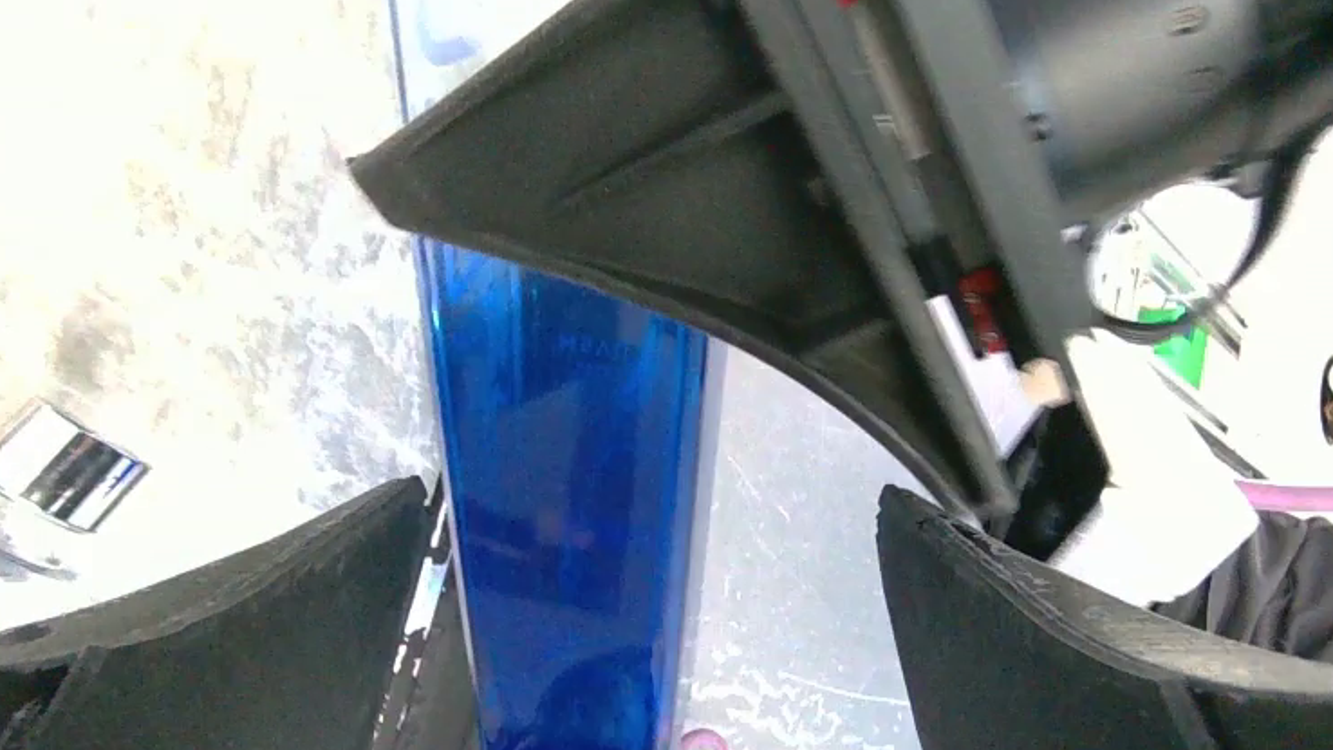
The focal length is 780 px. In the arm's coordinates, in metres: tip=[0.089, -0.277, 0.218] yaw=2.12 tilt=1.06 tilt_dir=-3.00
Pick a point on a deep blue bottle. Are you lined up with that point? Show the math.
Deep blue bottle: pixel (575, 378)
Spot straight below the gripper: (593, 494)
Error right in the image ≈ -0.010 m
Error up in the image ≈ 0.024 m
Image right, in the arm's axes = (cos(yaw), sin(yaw)) = (cos(2.12), sin(2.12)) = (-0.522, 0.853)
Image up, in the arm's axes = (-sin(yaw), cos(yaw)) = (-0.853, -0.522)
Move = error right × image right + error up × image up = -0.010 × (-0.522, 0.853) + 0.024 × (-0.853, -0.522) = (-0.015, -0.021) m
New position = tip + move = (0.089, -0.277) + (-0.015, -0.021) = (0.074, -0.298) m
Distance to move = √((-0.015)² + (-0.021)²) = 0.026 m
Lined up (within 0.02 m)? 0.026 ≥ 0.02, so no
